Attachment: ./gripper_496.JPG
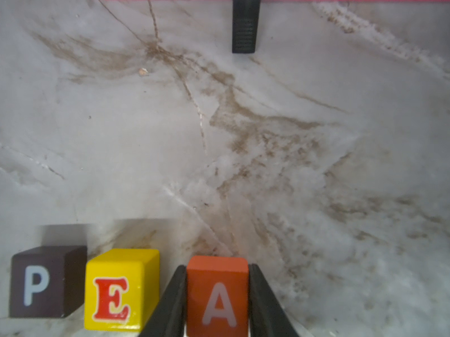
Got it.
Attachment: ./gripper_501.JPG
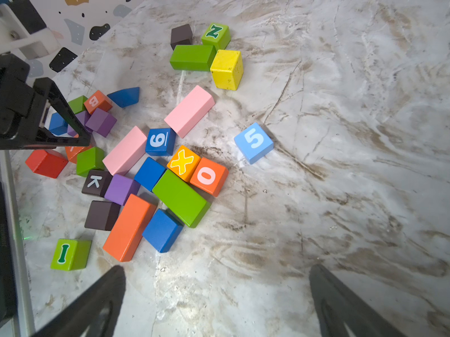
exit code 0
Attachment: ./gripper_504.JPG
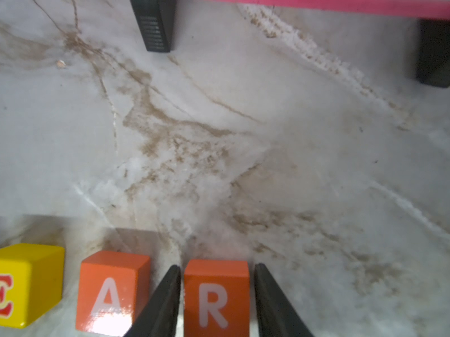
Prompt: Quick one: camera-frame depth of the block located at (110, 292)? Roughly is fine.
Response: 9 cm

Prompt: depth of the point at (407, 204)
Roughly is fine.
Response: 10 cm

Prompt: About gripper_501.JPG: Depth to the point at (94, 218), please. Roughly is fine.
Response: 21 cm

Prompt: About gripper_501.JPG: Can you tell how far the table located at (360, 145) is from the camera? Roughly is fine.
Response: 18 cm

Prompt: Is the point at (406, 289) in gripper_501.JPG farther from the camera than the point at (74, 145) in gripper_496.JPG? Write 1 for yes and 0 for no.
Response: 1

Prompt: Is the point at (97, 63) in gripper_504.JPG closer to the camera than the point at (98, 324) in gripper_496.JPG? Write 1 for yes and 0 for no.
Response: 0

